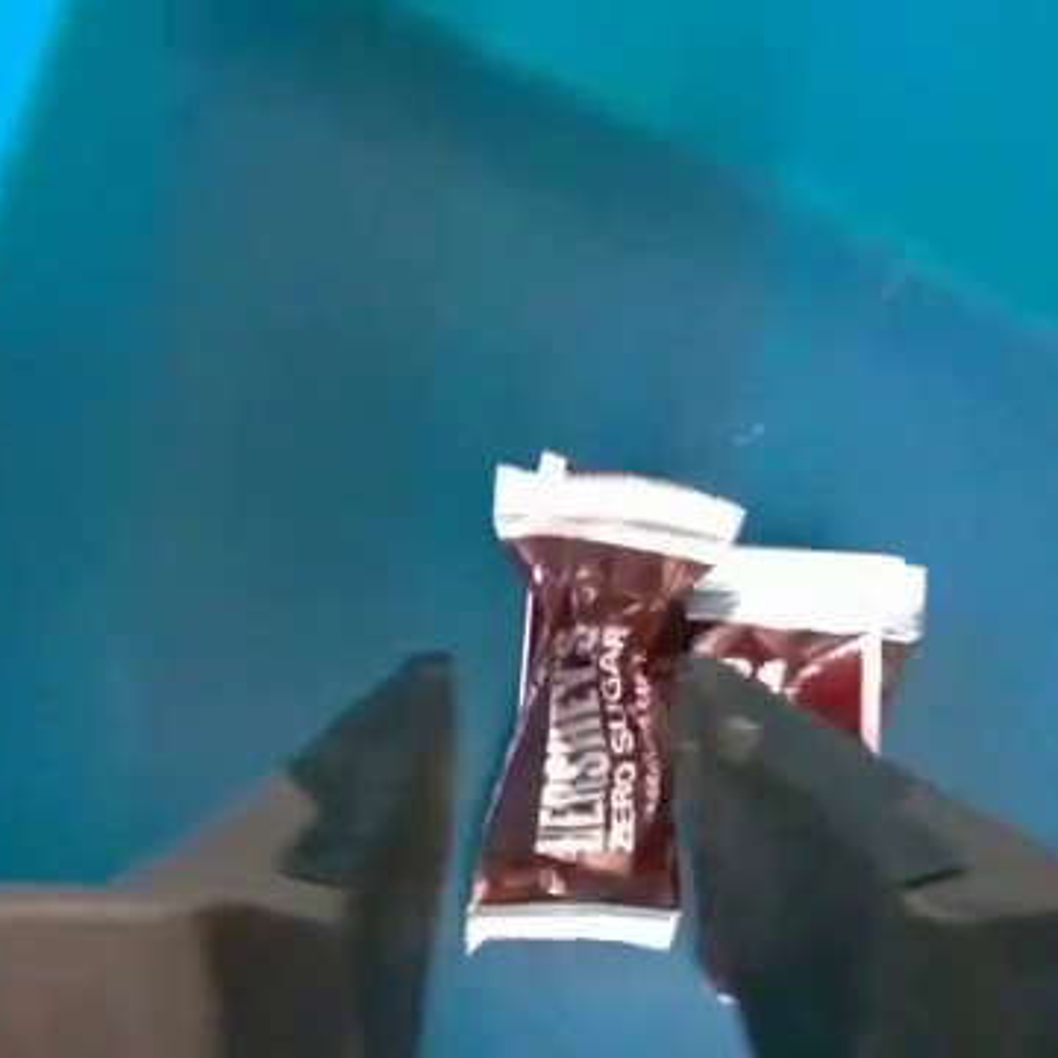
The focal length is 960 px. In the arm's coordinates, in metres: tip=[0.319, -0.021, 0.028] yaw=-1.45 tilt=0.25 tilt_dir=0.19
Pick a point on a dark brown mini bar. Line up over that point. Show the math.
Dark brown mini bar: at (577, 721)
Where the gripper would land: (569, 677)
Gap right in the image ≈ 0.001 m
Gap up in the image ≈ -0.006 m
Image right, in the arm's axes = (cos(yaw), sin(yaw)) = (cos(-1.45), sin(-1.45)) = (0.121, -0.993)
Image up, in the arm's axes = (-sin(yaw), cos(yaw)) = (0.993, 0.121)
Move = gap right * image right + gap up * image up = 0.001 * (0.121, -0.993) + (-0.006) * (0.993, 0.121) = (-0.006, -0.002) m
Goal = tip + move = (0.319, -0.021) + (-0.006, -0.002) = (0.313, -0.023) m
Length of the move = sqrt((-0.006)^2 + (-0.002)^2) = 0.006 m
Lined up before the move (within 0.02 m)? 0.006 < 0.02, so yes
